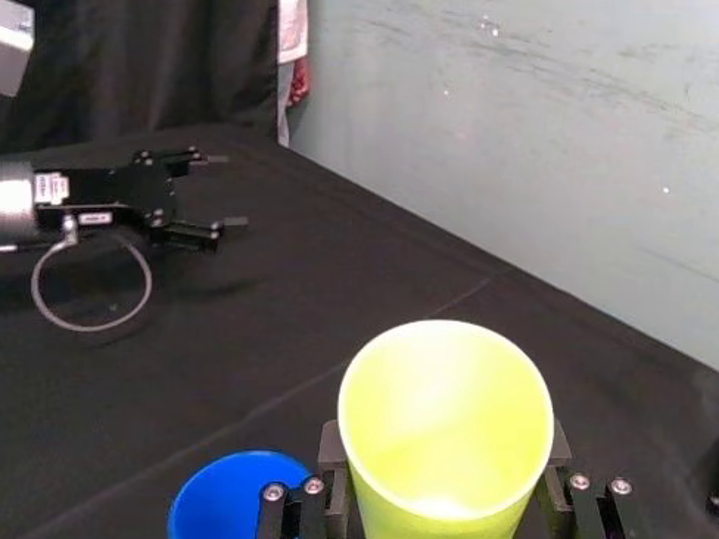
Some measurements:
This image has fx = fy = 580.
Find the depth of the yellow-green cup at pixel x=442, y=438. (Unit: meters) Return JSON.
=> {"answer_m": 0.197}
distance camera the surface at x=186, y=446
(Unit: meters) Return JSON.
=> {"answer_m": 0.394}
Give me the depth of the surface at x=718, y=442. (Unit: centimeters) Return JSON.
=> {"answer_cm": 41.1}
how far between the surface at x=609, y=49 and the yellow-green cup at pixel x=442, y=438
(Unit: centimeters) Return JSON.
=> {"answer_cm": 70.6}
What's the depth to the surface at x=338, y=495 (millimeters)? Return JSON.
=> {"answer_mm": 158}
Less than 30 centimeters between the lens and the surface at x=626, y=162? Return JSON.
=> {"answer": false}
